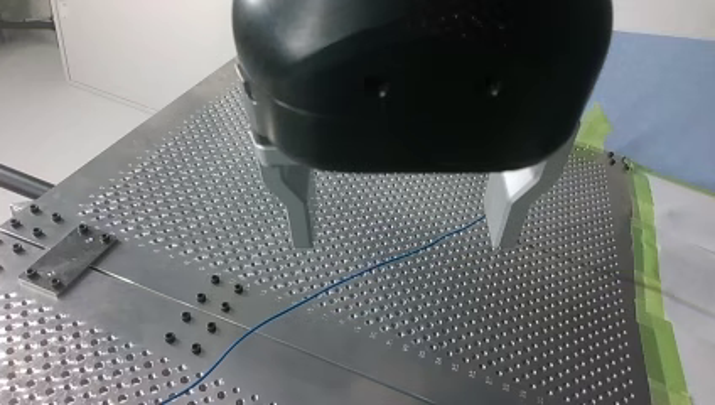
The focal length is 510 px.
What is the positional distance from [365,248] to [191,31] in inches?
52.29

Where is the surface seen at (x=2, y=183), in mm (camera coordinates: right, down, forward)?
(-483, -47, 686)

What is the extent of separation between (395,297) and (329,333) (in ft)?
0.34

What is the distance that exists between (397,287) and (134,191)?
0.37m

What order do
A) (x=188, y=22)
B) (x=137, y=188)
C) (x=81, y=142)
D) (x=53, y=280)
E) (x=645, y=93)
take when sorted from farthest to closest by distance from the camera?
1. (x=81, y=142)
2. (x=188, y=22)
3. (x=645, y=93)
4. (x=137, y=188)
5. (x=53, y=280)

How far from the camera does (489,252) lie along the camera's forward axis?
0.75 meters

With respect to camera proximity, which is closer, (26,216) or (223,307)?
(223,307)

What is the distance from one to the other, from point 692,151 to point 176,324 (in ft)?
3.85

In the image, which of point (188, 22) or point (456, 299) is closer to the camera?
point (456, 299)

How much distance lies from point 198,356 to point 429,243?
352 mm

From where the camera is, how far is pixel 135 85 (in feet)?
6.27

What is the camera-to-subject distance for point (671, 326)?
2.341 ft

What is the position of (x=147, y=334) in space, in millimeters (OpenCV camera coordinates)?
(-224, 121, 534)

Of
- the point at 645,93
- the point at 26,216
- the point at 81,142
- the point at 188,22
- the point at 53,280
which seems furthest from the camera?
the point at 81,142

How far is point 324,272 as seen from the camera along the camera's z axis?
65.2 cm

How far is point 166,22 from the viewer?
171.1cm

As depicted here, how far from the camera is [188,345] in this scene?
1.756 ft

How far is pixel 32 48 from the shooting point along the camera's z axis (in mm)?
2187

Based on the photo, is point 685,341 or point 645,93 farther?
point 645,93

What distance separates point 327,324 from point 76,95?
1.87m

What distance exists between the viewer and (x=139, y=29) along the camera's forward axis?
5.768ft

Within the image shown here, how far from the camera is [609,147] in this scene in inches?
47.82

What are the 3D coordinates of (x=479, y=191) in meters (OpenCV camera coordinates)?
(0.196, -0.045, 0.860)
